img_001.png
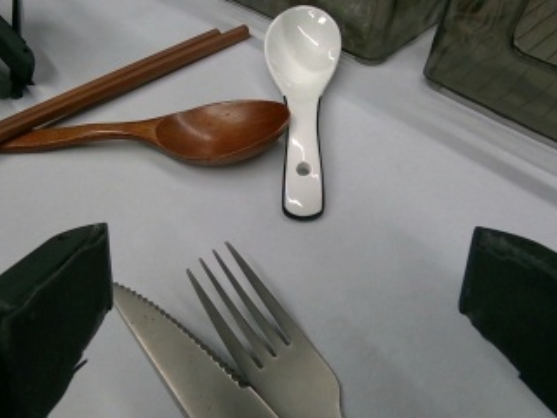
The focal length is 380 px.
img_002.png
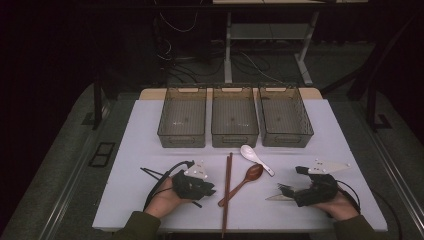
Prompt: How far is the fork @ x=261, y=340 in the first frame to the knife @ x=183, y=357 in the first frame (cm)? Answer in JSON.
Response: {"result_cm": 3}

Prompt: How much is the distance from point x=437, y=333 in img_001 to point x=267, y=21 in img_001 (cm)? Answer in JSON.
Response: {"result_cm": 22}

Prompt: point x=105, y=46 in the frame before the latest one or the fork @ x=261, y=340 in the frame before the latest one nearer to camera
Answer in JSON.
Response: {"result": "fork @ x=261, y=340 in the frame before the latest one"}

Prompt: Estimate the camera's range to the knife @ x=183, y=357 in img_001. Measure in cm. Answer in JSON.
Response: {"result_cm": 12}

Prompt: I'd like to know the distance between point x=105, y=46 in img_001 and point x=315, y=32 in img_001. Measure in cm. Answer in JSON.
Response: {"result_cm": 15}

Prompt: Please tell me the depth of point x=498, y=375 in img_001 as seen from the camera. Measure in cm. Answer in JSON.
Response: {"result_cm": 12}

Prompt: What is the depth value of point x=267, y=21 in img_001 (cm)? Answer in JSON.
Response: {"result_cm": 25}

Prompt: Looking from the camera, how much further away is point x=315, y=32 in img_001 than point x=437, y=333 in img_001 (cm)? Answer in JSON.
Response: {"result_cm": 8}

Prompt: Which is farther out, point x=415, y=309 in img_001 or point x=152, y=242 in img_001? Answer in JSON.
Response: {"result": "point x=152, y=242 in img_001"}

